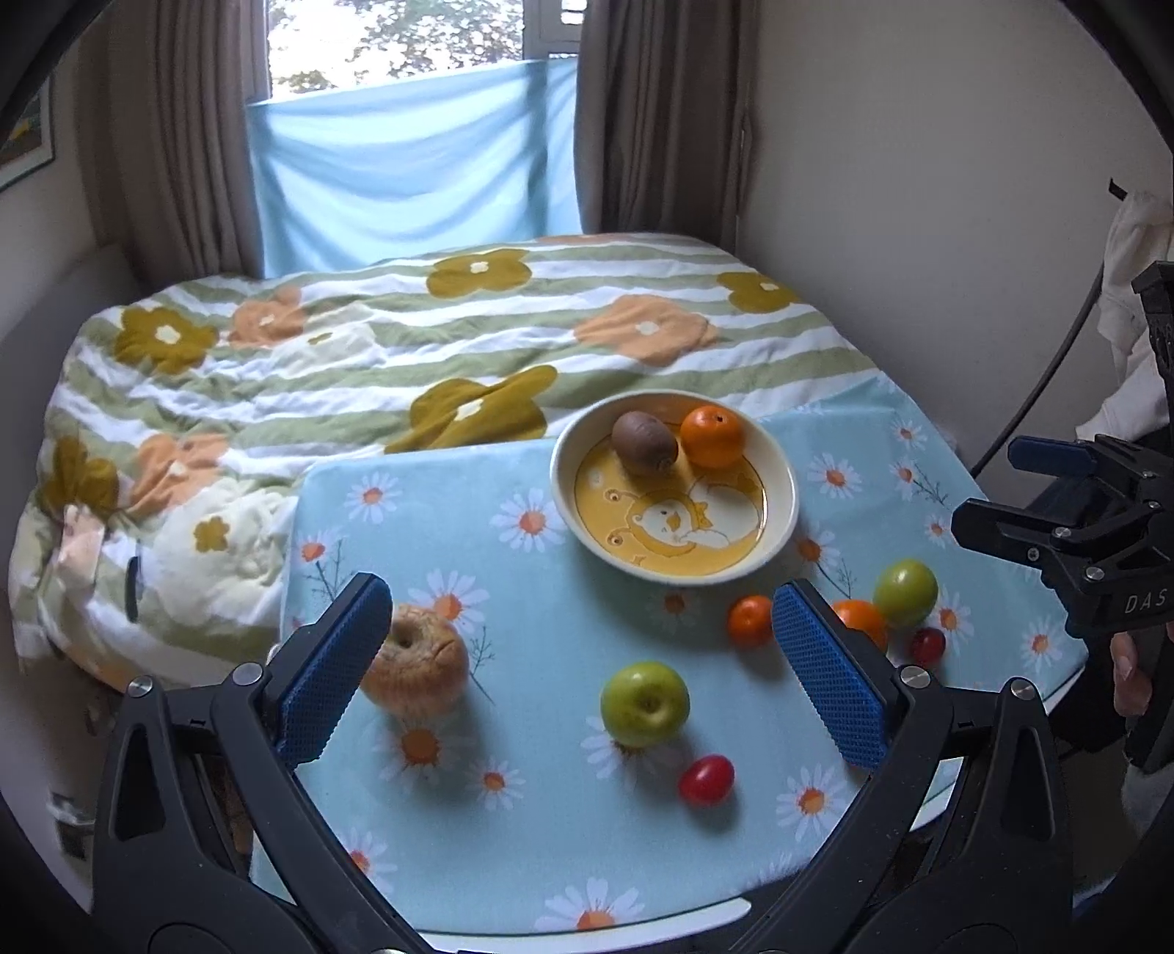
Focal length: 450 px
Query: I need the actual distance from the kiwi at (644,441) to the wrinkled apple at (423,668), not the on-screen one. Use a full sentence.
Result: In the real scene, the kiwi and the wrinkled apple are separated by 9.3 inches, point to point.
Query: Would you mind estimating how wide the kiwi is? Tell me briefly.
Result: In reality, the kiwi is 1.9 inches wide.
Query: Could you tell me whether the orange would fit into a gap 5 inches wide? Return a boolean.
Result: true
Query: I'd like the distance from the camera to the yellow cartoon plate. Use a full sentence.
Result: The z-distance from the camera to the yellow cartoon plate is 12.9 inches.
Query: i need the depth for the orange
Use a full sentence.
Result: The orange has a depth from the camera of 14.1 inches.
